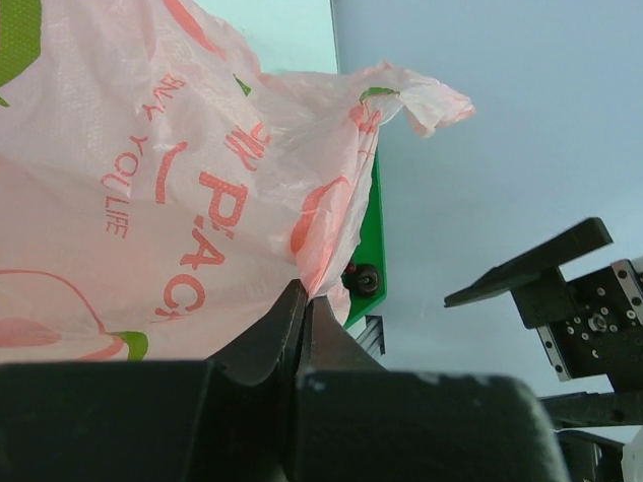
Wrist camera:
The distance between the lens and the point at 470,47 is 70.0 cm.
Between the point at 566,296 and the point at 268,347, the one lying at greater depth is the point at 566,296.
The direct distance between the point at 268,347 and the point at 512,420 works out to 6.1 cm.
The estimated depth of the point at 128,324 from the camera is 21.4 cm.
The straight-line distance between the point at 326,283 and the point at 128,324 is 13.5 cm.
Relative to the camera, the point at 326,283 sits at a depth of 13.6 cm.
